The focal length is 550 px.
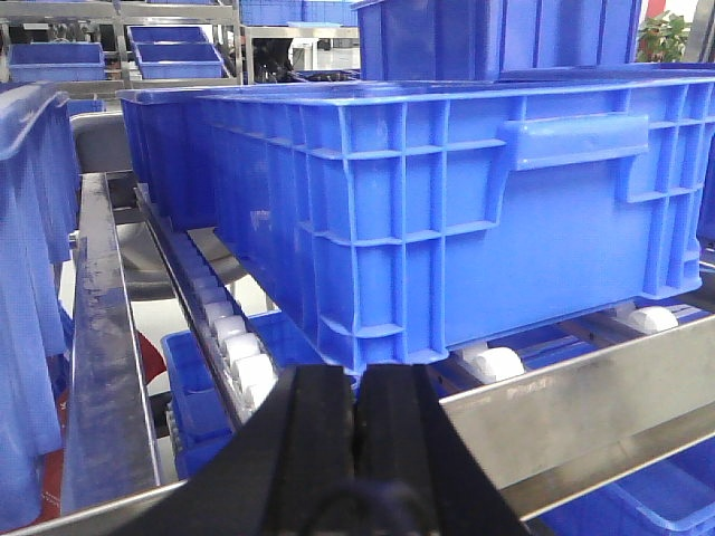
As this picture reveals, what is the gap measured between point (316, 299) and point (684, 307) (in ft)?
0.919

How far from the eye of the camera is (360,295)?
31.9 cm

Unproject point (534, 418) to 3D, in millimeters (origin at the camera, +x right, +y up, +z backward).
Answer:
(106, -96, -308)

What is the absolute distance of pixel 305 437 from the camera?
8.7cm

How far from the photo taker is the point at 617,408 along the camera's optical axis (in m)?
0.337

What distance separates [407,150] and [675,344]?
0.214 m

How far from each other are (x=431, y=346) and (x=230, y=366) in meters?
0.127

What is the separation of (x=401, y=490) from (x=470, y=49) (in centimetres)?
86.9

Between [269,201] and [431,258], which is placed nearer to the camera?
[431,258]

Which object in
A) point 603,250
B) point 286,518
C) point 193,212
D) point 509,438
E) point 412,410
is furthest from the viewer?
point 193,212

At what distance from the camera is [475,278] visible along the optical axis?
34.6 cm

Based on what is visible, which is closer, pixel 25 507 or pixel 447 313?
pixel 25 507

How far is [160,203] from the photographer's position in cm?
68.3

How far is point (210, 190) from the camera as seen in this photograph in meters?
0.668

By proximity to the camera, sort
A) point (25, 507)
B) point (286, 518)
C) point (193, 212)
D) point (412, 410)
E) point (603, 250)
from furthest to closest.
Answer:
point (193, 212) > point (603, 250) > point (25, 507) > point (412, 410) > point (286, 518)

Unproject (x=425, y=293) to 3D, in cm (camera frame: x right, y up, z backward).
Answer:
(4.9, -2.9, -33.3)

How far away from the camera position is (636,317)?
402mm

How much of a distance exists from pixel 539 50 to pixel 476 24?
0.386 ft

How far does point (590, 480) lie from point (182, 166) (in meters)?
0.518

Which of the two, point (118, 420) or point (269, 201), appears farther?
point (269, 201)

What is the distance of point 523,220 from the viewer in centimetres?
35.3

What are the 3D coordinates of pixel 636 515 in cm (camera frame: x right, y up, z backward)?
(36.4, -33.6, -69.0)

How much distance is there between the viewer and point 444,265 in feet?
1.068
